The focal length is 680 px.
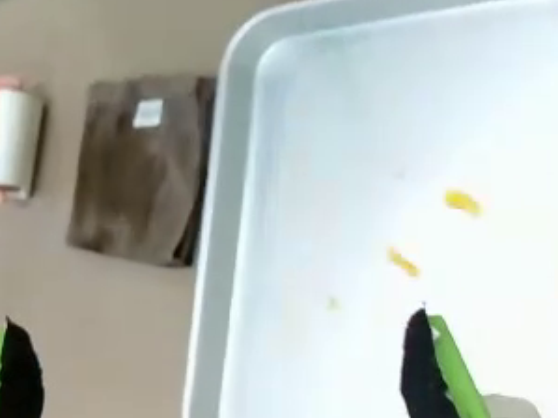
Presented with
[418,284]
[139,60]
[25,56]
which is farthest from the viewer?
[25,56]

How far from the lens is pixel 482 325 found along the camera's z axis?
406 mm

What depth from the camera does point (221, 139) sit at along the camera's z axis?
1.690 feet

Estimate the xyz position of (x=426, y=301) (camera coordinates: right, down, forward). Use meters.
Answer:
(0.095, 0.060, 0.430)

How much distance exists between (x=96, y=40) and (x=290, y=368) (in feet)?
1.317

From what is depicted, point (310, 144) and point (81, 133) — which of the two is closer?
point (310, 144)

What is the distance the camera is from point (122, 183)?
599 millimetres

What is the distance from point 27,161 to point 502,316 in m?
0.505

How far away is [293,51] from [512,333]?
267 mm

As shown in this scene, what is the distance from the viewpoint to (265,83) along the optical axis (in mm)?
530

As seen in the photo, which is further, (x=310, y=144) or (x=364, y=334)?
(x=310, y=144)

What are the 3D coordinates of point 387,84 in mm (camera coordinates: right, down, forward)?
(77, -85, 468)

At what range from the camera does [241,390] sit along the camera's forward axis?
496 millimetres

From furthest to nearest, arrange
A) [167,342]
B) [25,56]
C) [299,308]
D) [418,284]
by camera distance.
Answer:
[25,56]
[167,342]
[299,308]
[418,284]

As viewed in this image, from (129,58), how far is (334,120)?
0.249 m

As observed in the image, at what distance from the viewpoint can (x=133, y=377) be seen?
0.569 metres

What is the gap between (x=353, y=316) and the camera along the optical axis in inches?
17.99

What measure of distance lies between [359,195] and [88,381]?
313 millimetres

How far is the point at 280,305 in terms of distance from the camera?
0.491 meters

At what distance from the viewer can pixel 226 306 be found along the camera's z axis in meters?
0.508

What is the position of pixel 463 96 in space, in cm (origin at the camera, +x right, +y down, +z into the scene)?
(12.3, -7.2, 43.4)

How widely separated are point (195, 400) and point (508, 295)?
235mm

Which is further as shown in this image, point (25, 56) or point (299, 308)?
point (25, 56)
